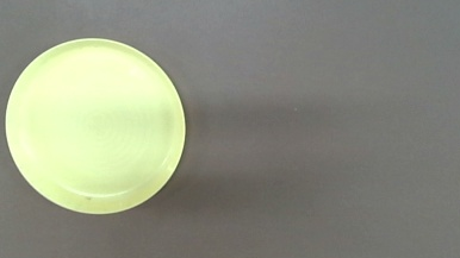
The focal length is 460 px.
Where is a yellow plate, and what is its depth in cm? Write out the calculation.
Location: (95, 126)
Opposite edges: (31, 62), (159, 190)
Size in the image = √((159 − 31)² + (190 − 62)²) = 181 px
Physical size ≈ 18.8 cm
Depth = focal length × physical size ÷ size in the image = 460 × 18.8 ÷ 181 = 47.8 cm
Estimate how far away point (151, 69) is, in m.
0.47
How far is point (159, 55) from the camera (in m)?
0.48
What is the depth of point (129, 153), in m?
0.50
